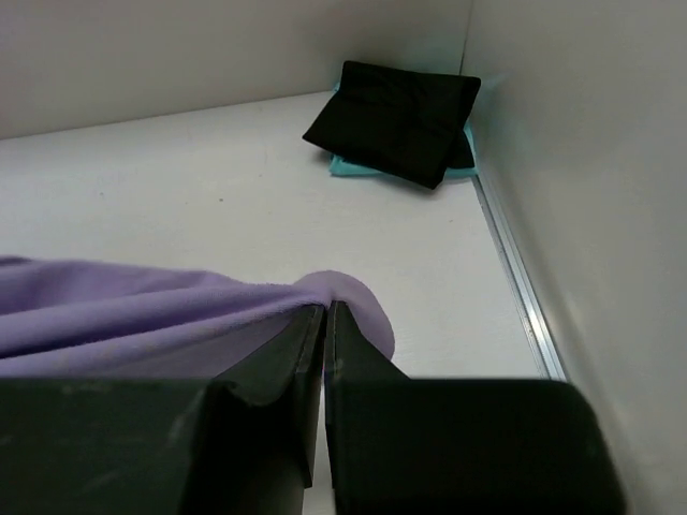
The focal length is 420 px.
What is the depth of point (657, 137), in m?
0.34
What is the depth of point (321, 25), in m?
0.66
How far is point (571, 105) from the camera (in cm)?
43.5
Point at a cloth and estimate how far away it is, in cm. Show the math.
Location: (394, 122)
Edges: (318, 115), (464, 134)
Span in the image = sqrt((464 - 318)^2 + (134 - 115)^2) = 147 px
Actual span: about 22.6 cm
Distance = focal length * actual span / span in the image = 420 * 22.6 / 147 = 64.6 cm
